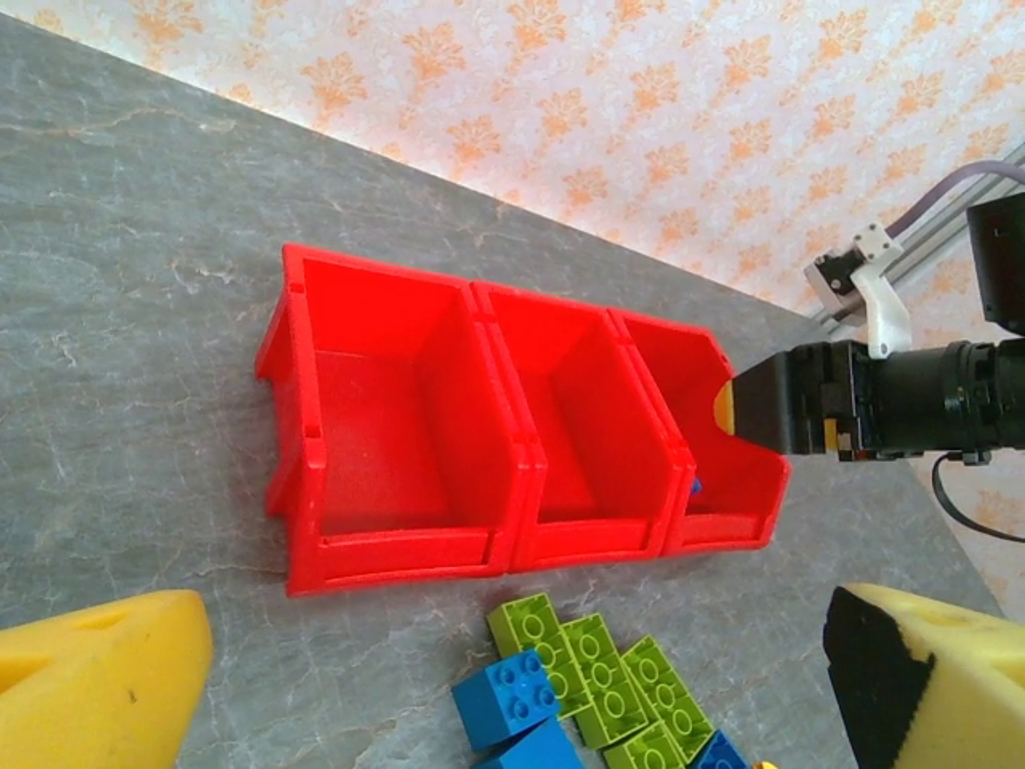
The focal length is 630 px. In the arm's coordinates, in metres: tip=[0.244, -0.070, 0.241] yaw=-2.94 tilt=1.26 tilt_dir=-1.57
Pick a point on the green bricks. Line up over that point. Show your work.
Green bricks: at (601, 681)
Spot straight below the gripper: below the image
Offset right in the image ≈ 0.186 m
Offset up in the image ≈ 0.082 m
Image right, in the arm's axes = (cos(yaw), sin(yaw)) = (cos(-2.94), sin(-2.94)) = (-0.980, -0.200)
Image up, in the arm's axes = (-sin(yaw), cos(yaw)) = (0.200, -0.980)
Move = offset right × image right + offset up × image up = 0.186 × (-0.980, -0.200) + 0.082 × (0.200, -0.980) = (-0.166, -0.118) m
Target = tip + move = (0.244, -0.070) + (-0.166, -0.118) = (0.078, -0.188) m
Length of the move = √((-0.166)² + (-0.118)²) = 0.204 m
Lined up to begin with (within 0.02 m)? 0.204 ≥ 0.02, so no
